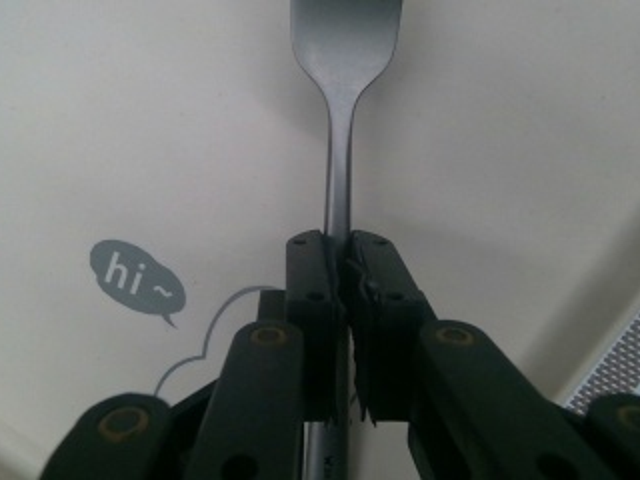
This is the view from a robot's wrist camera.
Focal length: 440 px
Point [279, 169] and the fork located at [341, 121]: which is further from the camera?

point [279, 169]

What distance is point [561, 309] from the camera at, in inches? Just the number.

4.7

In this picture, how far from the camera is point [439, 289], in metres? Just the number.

0.122

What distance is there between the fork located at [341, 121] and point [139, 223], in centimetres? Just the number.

7.0

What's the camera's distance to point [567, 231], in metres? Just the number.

0.118

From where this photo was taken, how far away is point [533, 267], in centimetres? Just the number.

12.0

